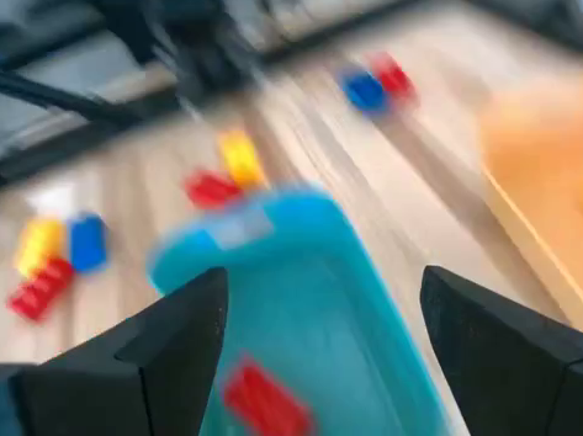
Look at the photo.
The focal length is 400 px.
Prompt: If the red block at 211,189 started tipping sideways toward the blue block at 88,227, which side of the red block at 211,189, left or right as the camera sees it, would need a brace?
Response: left

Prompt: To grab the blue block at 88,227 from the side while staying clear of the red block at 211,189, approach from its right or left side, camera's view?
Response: left

